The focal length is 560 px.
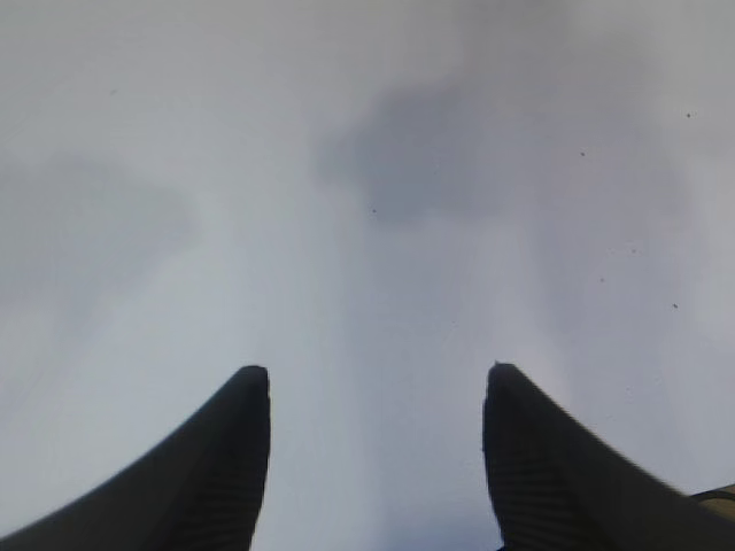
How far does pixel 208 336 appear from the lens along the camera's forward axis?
0.28 m

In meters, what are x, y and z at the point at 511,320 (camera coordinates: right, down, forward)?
(0.075, 0.033, 0.295)

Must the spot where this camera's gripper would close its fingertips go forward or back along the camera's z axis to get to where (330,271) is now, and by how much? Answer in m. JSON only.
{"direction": "forward", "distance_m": 0.162}

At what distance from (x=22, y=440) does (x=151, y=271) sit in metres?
0.10

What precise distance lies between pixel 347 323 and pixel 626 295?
0.494 ft

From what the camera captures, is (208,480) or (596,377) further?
(596,377)

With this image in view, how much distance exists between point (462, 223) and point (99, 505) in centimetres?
24.0

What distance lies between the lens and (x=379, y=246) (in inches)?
11.24

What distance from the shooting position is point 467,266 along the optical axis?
0.29 meters

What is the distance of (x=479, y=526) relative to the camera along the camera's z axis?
0.29 metres

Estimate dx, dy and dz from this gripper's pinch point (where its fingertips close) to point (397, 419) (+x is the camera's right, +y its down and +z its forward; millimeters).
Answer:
(13, 51, 168)

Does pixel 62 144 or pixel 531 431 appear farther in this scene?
pixel 62 144

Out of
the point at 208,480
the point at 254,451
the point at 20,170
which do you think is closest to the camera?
the point at 208,480

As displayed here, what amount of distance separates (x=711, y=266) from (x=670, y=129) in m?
0.08

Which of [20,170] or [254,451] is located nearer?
[254,451]

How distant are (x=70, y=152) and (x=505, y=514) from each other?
9.76 inches

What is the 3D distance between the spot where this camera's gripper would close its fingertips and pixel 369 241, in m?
0.17

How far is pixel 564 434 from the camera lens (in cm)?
8.8

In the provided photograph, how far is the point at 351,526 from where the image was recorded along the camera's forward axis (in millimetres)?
286

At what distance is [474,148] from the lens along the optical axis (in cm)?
29.1

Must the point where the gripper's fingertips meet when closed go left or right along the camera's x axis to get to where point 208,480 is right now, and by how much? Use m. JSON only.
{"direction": "left", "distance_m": 0.025}

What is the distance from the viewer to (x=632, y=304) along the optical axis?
30.5cm

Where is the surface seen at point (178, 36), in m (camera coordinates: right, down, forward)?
(-0.090, -0.105, 0.270)

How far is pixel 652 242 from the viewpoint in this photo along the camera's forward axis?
1.002 ft

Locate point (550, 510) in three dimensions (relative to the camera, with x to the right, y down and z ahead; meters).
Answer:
(0.026, 0.036, 0.082)

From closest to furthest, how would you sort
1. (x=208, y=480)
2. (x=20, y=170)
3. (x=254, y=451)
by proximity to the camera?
(x=208, y=480) < (x=254, y=451) < (x=20, y=170)

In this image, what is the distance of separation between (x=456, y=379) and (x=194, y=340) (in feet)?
0.43
